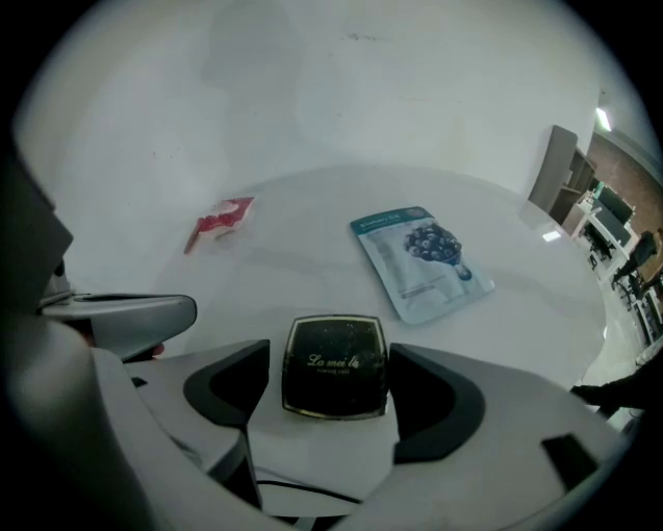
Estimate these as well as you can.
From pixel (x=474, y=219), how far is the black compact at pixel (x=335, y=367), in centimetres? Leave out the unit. 26.1
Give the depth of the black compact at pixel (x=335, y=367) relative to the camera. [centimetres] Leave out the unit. 9.3
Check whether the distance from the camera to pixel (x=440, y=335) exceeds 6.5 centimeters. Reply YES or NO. YES
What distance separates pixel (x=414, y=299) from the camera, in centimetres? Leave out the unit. 12.2
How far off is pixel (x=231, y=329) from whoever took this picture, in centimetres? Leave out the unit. 13.0
